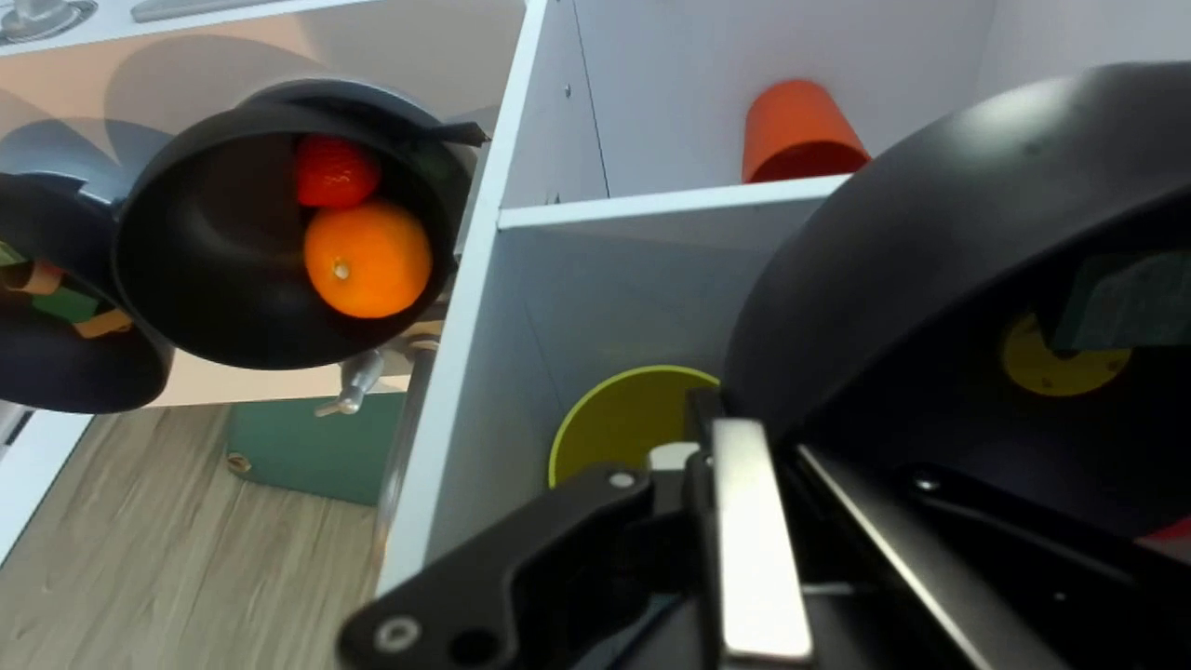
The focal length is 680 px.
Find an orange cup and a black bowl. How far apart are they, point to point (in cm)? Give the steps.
Orange cup: at (805, 130), depth ≈ 37.6 cm
Black bowl: at (883, 251), depth ≈ 11.7 cm
Difference in the image plane ≈ 11.9 cm
Depth difference = 37.6 − 11.7 = 25.9 cm
Total distance = √(difference in the image plane² + depth difference²) = √(11.9² + 25.9²) = 28.5 cm
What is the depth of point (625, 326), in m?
0.24
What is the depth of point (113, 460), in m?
1.41
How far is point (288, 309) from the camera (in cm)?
42.2
